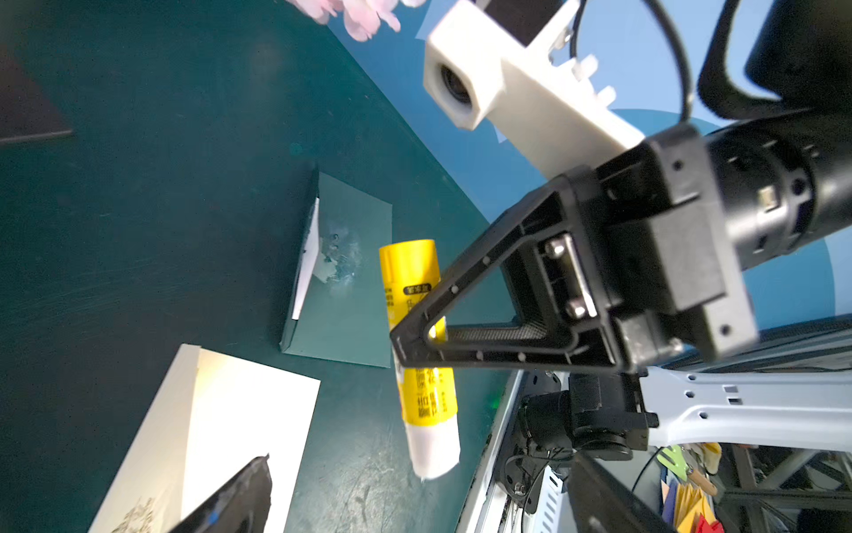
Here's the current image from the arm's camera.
to point at the glue stick how must the gripper move in left right and up down
[1] 0.5 centimetres to the left, 3.9 centimetres down
[2] 0.5 centimetres to the left, 3.9 centimetres up
2
How far forward, along the gripper's axis, is the glue stick from the tips of the jaws?
[1] 2.8 centimetres
[2] 5.5 centimetres
2
